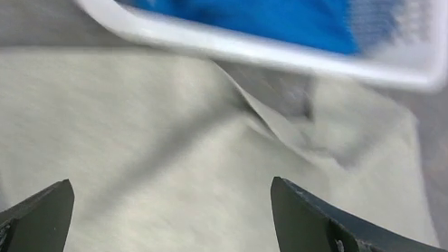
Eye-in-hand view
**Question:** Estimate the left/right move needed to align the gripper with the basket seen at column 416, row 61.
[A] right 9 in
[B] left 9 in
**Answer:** A

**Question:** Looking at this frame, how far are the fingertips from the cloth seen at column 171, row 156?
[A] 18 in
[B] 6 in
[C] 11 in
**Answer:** B

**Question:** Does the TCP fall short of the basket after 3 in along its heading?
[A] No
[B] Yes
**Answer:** B

